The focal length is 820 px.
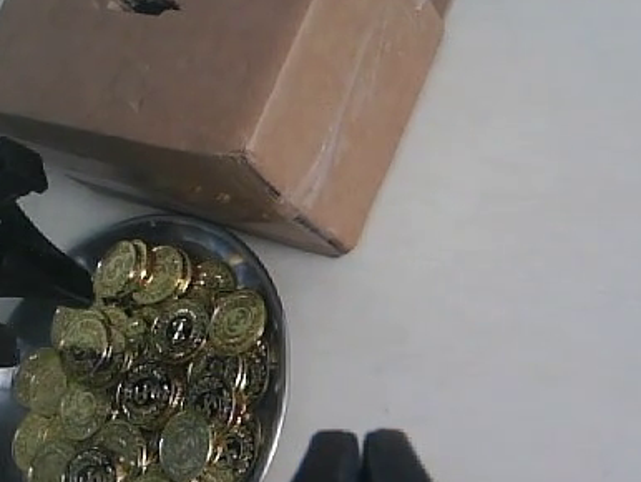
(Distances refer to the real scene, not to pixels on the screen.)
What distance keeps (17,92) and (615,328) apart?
30.0cm

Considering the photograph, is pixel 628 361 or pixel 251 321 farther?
pixel 251 321

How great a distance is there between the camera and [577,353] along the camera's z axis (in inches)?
13.54

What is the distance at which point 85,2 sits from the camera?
0.41 m

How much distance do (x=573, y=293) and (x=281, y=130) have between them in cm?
14.5

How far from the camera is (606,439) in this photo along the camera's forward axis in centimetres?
32.4

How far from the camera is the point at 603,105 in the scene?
1.263 ft

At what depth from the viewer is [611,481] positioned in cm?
31.8

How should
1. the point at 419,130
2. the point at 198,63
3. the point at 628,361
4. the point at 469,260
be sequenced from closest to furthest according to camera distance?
1. the point at 628,361
2. the point at 198,63
3. the point at 469,260
4. the point at 419,130

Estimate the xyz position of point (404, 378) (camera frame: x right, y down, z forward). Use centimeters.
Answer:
(3.9, 6.4, 37.6)

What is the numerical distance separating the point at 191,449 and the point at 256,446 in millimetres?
32

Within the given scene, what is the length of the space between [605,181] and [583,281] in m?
0.05

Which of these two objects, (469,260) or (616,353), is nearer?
(616,353)

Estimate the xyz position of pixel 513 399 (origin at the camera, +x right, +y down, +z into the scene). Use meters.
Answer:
(0.083, 0.068, 0.348)

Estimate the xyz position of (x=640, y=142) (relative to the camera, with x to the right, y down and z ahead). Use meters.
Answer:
(0.145, -0.045, 0.369)

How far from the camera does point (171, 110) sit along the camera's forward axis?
13.94 inches

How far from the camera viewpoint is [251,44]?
348 millimetres

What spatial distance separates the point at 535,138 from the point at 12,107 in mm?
253

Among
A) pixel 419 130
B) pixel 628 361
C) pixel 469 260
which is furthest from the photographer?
pixel 419 130

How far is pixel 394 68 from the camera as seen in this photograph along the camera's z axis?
0.41m

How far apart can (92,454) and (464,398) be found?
0.20m

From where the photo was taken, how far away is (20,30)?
428 millimetres

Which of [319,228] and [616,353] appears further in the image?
[319,228]
